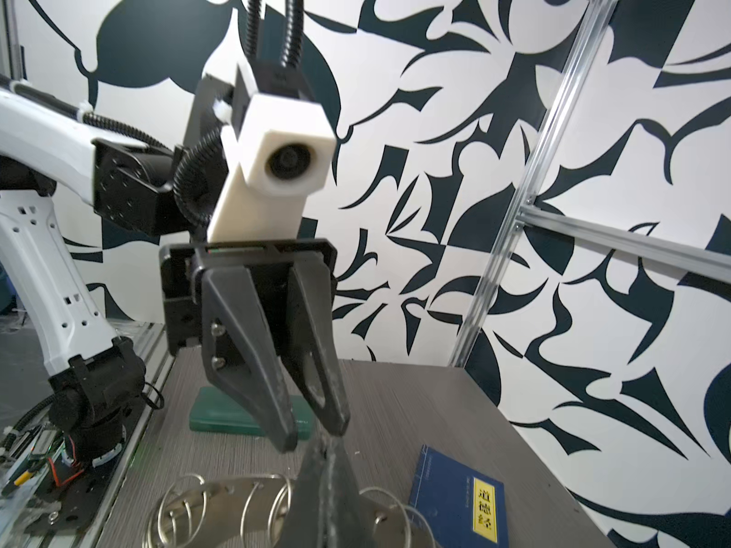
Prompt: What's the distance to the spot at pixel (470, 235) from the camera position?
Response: I'd estimate 80.5 centimeters.

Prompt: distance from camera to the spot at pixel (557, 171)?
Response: Its depth is about 73.8 centimeters.

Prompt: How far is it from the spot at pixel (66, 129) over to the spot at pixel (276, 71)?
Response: The distance is about 24.3 centimeters.

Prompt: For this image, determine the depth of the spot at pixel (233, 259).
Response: I'd estimate 15.7 centimeters.

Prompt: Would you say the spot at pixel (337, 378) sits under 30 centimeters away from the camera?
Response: Yes.

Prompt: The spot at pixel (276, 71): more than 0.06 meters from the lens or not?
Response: Yes.

